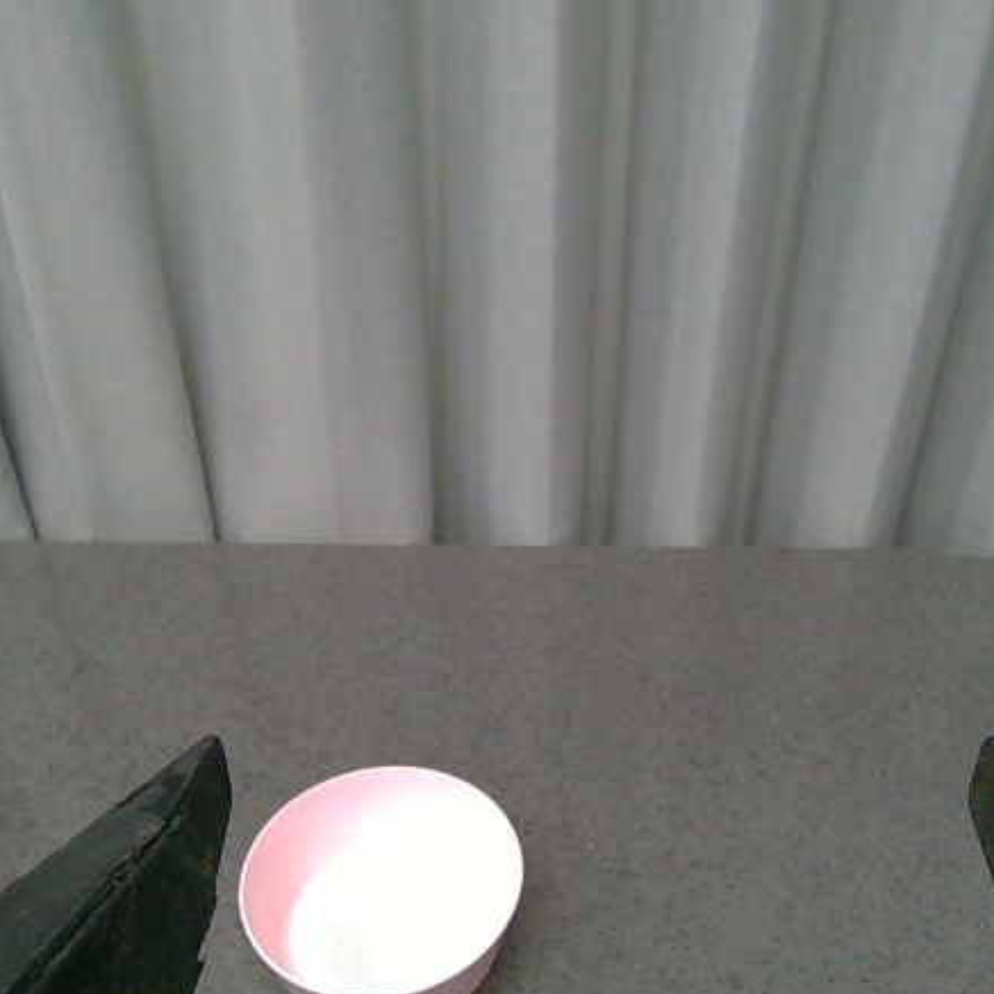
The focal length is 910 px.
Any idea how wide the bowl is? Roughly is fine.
12cm, roughly.
